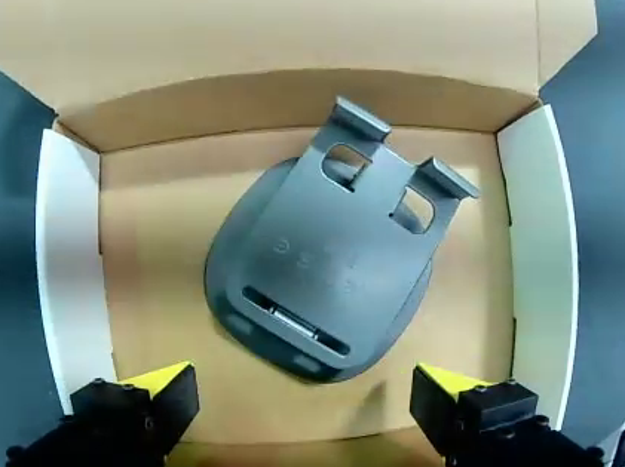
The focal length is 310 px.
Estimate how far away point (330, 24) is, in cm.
7.5
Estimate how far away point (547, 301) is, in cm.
9.9
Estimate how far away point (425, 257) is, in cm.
10.1
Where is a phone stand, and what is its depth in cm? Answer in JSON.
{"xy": [325, 266], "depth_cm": 10.1}
